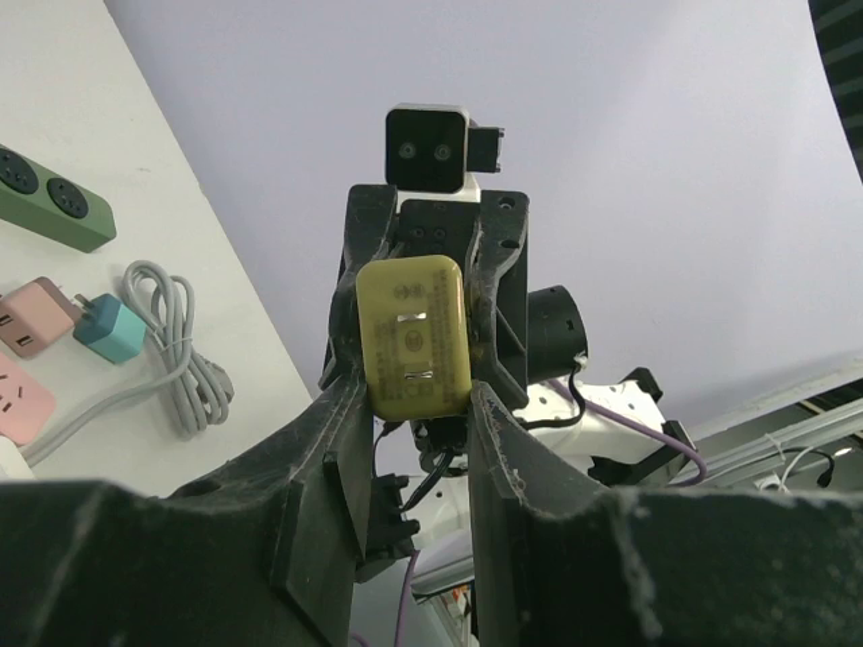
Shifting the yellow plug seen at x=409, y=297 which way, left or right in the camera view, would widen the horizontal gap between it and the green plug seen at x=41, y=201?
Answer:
Right.
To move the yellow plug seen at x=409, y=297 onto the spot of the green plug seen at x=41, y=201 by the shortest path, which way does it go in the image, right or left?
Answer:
Left.
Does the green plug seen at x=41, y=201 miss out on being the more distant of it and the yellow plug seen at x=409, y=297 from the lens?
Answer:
No.
